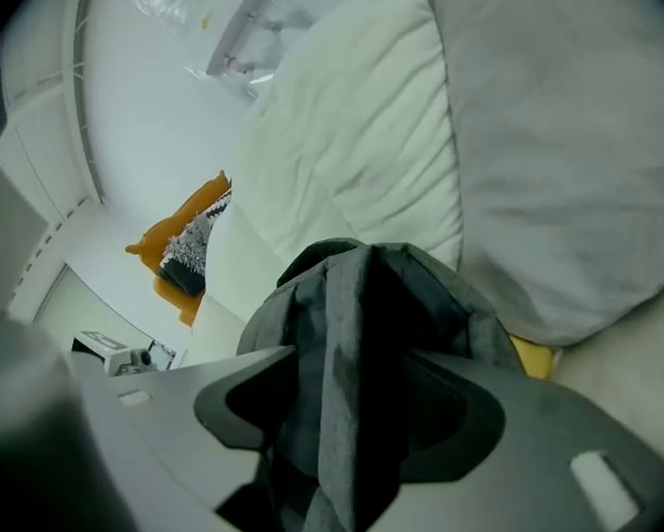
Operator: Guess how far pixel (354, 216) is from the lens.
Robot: 22.0 centimetres
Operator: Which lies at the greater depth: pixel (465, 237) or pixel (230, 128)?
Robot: Pixel (230, 128)
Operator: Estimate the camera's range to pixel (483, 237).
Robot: 12.1 centimetres
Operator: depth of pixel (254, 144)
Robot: 24.5 centimetres
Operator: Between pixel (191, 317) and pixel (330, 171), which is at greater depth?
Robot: Pixel (191, 317)
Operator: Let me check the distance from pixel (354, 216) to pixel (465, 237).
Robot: 12.9 centimetres
